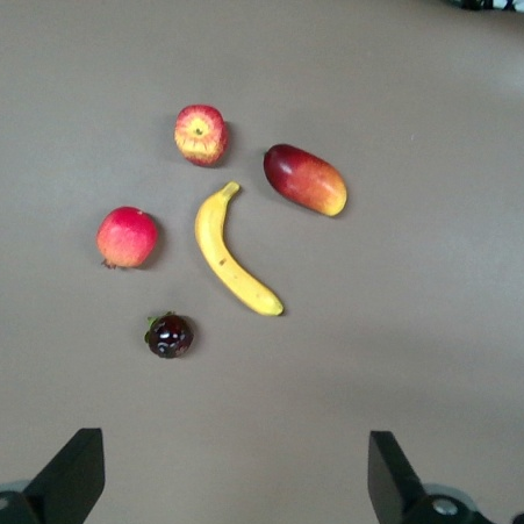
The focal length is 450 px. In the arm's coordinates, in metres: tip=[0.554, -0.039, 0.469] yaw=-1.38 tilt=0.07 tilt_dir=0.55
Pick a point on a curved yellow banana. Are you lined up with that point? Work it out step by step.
Curved yellow banana: at (249, 289)
Where the gripper would land: (265, 319)
Error right in the picture ≈ -0.020 m
Error up in the picture ≈ 0.043 m
Picture right, in the arm's axes = (cos(yaw), sin(yaw)) = (cos(-1.38), sin(-1.38)) = (0.190, -0.982)
Picture up, in the arm's axes = (-sin(yaw), cos(yaw)) = (0.982, 0.190)
Move = error right × picture right + error up × picture up = -0.020 × (0.190, -0.982) + 0.043 × (0.982, 0.190) = (0.038, 0.028) m
Target = tip + move = (0.554, -0.039) + (0.038, 0.028) = (0.592, -0.011) m
Length of the move = √(0.038² + 0.028²) = 0.047 m
Lined up (within 0.02 m)? 0.047 ≥ 0.02, so no
